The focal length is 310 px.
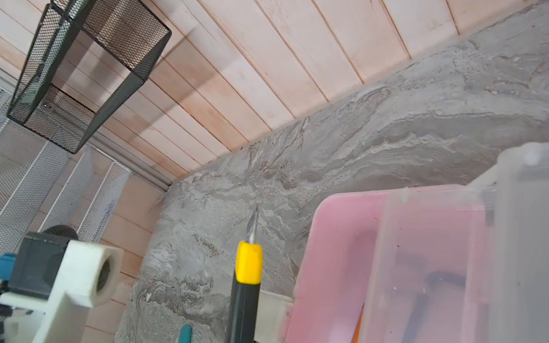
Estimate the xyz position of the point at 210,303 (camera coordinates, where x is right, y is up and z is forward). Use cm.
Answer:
(-10.9, -21.0, 49.3)

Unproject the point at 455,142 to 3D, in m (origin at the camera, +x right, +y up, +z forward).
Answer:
(0.199, 0.028, 0.360)

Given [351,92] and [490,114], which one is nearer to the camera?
[490,114]

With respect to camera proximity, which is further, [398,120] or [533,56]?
[398,120]

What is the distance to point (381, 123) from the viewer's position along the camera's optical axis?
447 mm

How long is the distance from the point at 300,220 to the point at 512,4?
371mm

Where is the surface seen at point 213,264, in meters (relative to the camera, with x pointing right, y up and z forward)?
(-0.114, -0.161, 0.544)

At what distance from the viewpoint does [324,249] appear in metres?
0.334

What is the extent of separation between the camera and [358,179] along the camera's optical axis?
42.3 centimetres

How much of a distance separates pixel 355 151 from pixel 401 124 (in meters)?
0.067

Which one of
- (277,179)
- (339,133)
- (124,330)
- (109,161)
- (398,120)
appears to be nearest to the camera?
(398,120)

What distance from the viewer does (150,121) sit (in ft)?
2.412

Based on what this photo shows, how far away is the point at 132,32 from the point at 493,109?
52.1 centimetres

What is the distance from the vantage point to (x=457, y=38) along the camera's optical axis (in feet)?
1.483

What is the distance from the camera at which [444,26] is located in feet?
1.518

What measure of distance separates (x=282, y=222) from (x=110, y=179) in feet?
1.506

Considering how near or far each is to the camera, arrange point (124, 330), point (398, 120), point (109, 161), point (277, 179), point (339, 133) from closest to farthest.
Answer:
point (398, 120)
point (339, 133)
point (277, 179)
point (124, 330)
point (109, 161)

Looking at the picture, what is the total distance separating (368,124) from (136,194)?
0.682 metres

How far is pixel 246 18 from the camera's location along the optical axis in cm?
50.7

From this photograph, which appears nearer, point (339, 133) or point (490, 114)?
point (490, 114)

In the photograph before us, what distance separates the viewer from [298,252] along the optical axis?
42.5cm

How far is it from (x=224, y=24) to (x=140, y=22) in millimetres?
131

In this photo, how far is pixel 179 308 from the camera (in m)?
0.545
